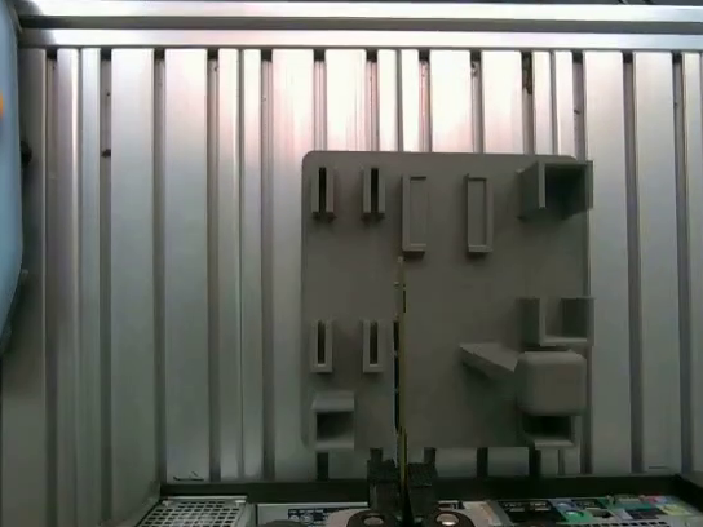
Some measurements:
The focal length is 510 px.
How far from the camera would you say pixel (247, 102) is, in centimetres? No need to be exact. 39
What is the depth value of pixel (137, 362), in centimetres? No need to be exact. 37
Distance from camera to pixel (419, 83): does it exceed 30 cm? yes
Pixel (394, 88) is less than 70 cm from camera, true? yes
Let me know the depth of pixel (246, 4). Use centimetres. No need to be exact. 40
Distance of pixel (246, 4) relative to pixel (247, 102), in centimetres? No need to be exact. 8
